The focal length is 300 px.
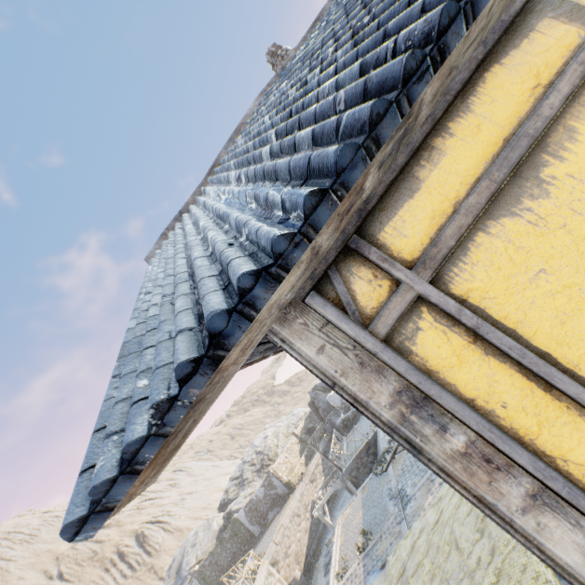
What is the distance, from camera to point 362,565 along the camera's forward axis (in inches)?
426

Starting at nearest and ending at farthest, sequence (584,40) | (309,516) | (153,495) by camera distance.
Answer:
(584,40)
(309,516)
(153,495)

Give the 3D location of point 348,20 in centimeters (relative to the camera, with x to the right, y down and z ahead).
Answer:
(45, -219, 241)

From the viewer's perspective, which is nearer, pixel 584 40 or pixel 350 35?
pixel 584 40

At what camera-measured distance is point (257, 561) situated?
23186mm

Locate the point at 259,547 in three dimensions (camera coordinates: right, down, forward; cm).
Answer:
(-305, 2337, 2734)

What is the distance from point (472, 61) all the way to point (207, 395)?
2126mm

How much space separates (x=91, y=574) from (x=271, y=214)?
79.1 meters

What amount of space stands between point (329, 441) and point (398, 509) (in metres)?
25.1

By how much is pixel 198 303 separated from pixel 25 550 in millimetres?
100499

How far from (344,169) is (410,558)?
5.00 metres

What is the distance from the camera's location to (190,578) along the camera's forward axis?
30524 mm

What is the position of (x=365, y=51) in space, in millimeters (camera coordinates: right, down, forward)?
(376, -1244, 1539)

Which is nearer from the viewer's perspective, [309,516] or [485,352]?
[485,352]

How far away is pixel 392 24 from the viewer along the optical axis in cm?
134

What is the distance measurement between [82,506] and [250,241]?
125 cm

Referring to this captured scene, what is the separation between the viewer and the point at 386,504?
40.6ft

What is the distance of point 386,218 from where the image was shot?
1611 millimetres

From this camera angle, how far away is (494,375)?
56.7 inches

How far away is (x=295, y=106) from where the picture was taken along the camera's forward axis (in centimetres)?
216

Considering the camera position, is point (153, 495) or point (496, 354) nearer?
point (496, 354)

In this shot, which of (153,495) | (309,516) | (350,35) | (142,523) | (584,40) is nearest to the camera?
(584,40)

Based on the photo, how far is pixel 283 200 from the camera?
3.98 ft
